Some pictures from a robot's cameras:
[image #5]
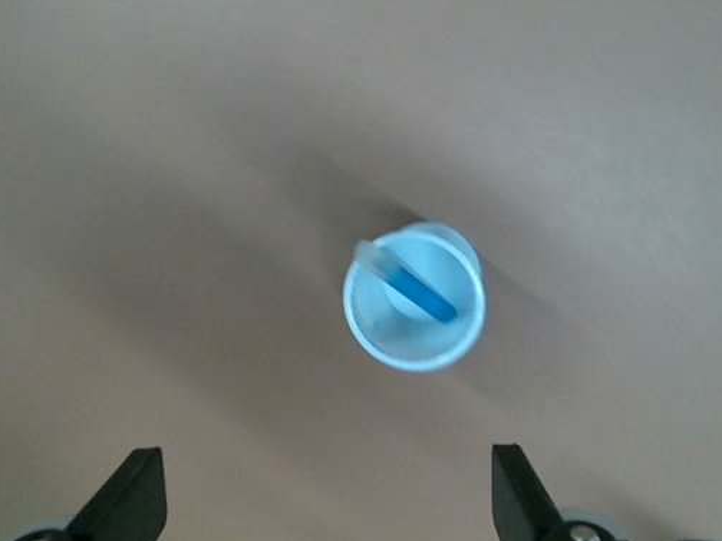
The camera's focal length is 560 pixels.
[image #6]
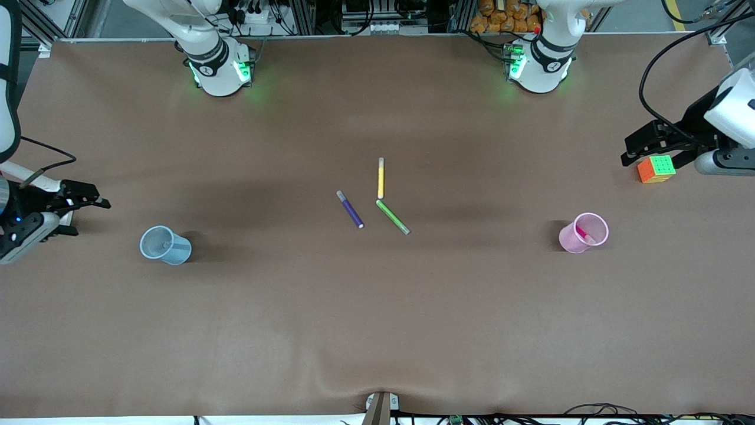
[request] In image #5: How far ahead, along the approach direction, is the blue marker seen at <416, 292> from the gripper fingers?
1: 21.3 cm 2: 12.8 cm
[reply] 1
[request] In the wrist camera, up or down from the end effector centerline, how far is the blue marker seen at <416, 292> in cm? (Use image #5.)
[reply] 0.8 cm up
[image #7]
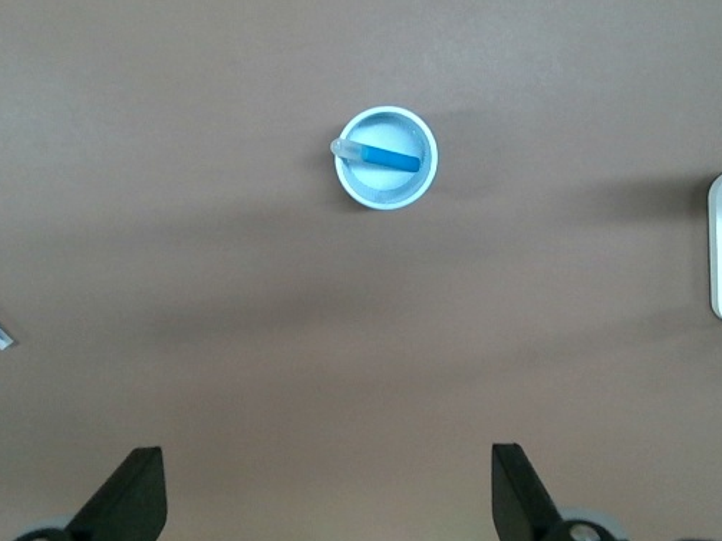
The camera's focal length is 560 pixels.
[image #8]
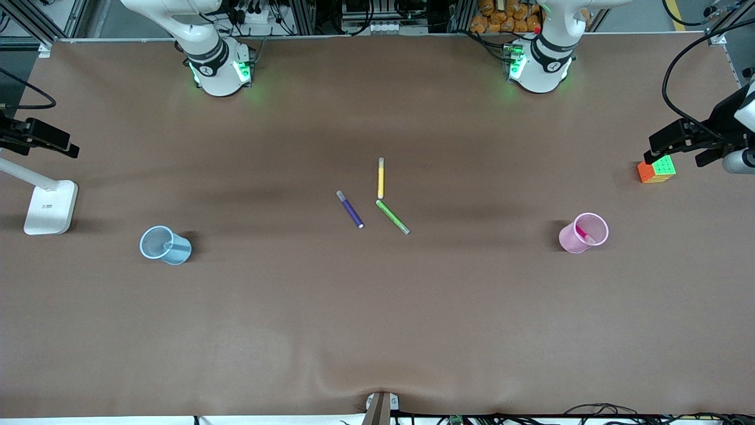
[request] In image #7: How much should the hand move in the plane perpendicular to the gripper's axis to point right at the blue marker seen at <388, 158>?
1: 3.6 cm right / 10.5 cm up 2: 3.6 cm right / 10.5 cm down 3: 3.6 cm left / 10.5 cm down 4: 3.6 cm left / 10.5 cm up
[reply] 1
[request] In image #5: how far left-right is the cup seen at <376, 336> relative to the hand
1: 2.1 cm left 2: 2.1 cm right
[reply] 2
